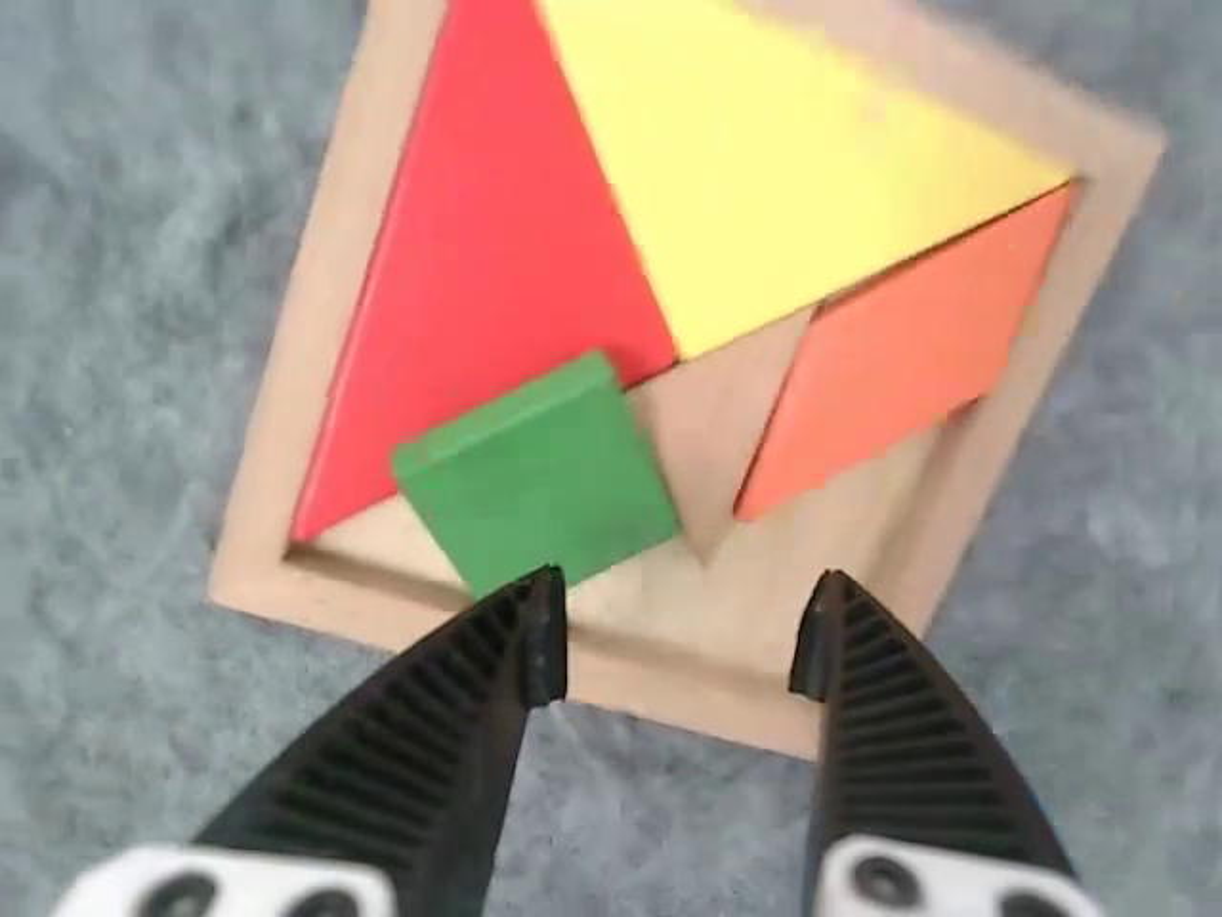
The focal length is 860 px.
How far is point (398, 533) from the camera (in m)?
0.145
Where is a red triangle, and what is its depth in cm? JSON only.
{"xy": [489, 249], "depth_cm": 12.8}
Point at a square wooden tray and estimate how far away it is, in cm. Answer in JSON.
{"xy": [316, 394], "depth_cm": 13.4}
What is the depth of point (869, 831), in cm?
8.1
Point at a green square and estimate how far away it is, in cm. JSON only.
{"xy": [535, 476], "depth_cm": 13.3}
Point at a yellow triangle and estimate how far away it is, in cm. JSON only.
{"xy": [764, 153], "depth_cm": 13.1}
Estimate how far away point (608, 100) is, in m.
0.125
